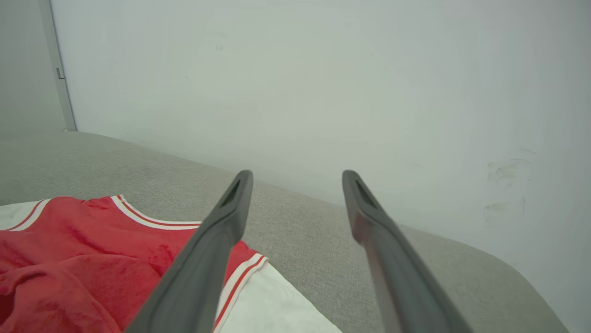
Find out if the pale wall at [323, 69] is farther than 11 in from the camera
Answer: Yes
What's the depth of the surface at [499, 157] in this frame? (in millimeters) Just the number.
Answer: 477
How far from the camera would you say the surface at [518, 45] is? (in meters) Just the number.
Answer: 0.405
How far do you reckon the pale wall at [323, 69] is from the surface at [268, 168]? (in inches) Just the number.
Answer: 12.1
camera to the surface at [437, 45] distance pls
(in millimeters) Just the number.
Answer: 447
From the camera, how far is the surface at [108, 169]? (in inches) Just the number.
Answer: 16.2
